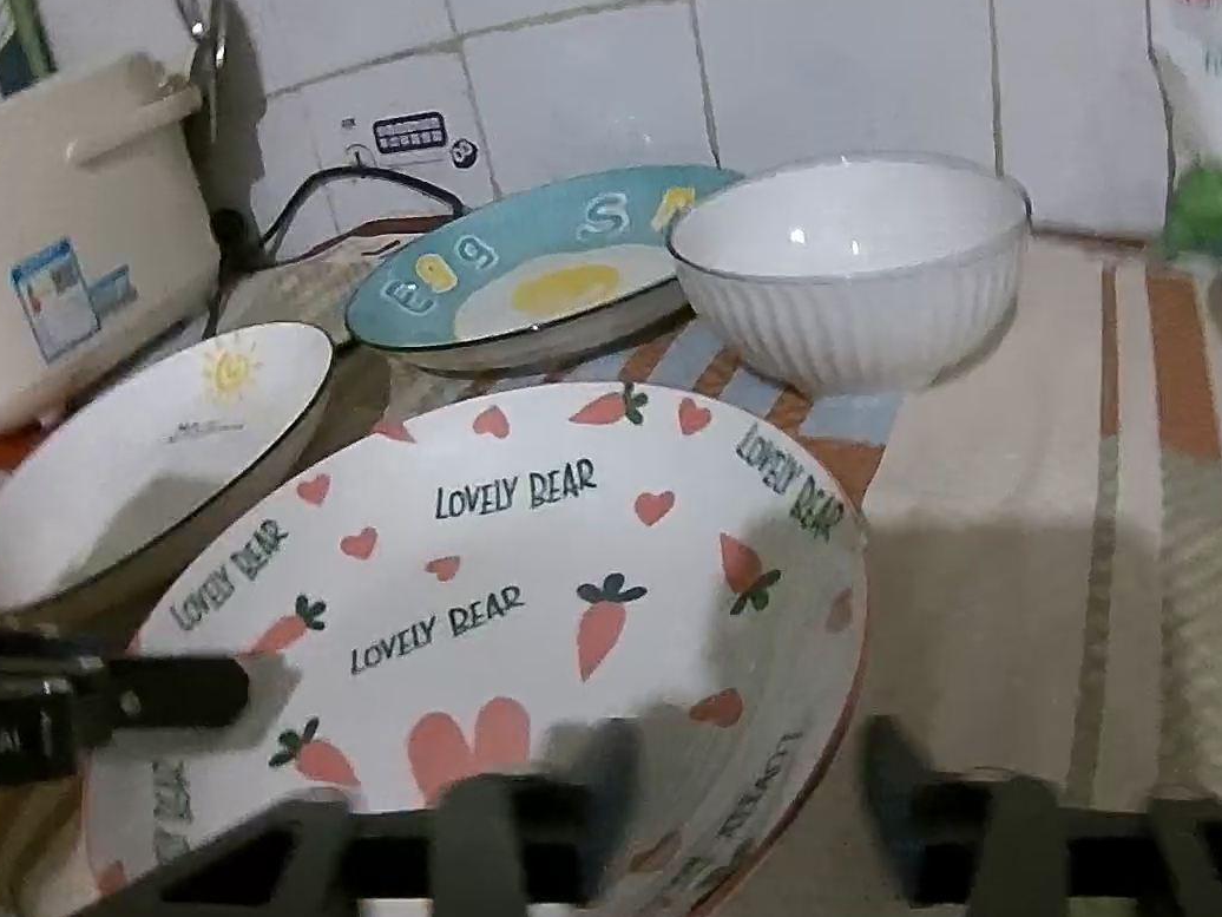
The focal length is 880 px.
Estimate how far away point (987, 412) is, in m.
0.28
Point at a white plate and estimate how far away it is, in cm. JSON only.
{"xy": [124, 493], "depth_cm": 34.3}
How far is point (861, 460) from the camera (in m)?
0.27
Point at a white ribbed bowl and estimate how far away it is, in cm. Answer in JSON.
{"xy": [859, 290], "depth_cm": 23.4}
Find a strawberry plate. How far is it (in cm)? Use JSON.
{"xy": [492, 578], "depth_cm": 24.2}
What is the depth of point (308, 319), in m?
0.45
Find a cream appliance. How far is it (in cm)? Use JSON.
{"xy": [46, 237], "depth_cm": 38.6}
